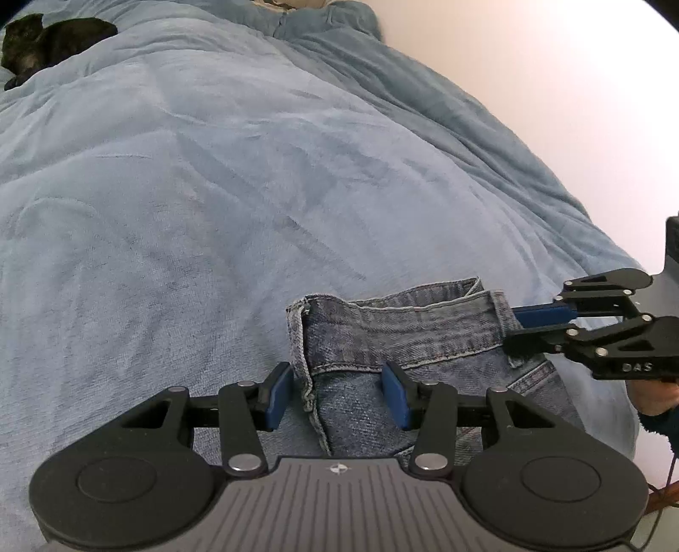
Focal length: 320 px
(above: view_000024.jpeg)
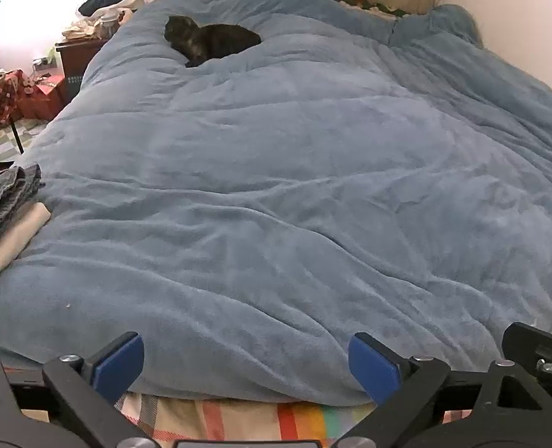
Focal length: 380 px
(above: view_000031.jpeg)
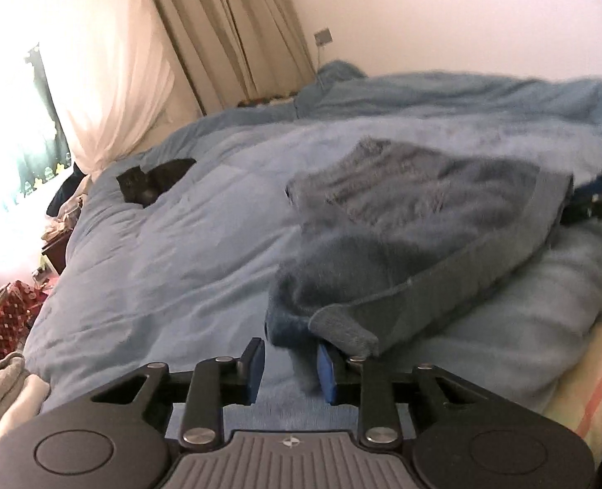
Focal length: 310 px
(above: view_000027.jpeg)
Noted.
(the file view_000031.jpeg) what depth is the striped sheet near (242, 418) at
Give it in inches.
Around 13.6 inches.
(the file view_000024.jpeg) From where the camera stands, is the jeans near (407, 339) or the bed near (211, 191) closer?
The jeans is closest.
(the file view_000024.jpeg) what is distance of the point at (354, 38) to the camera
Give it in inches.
I'd say 33.0 inches.
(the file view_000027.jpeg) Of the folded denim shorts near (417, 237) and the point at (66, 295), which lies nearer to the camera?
That would be the folded denim shorts near (417, 237).
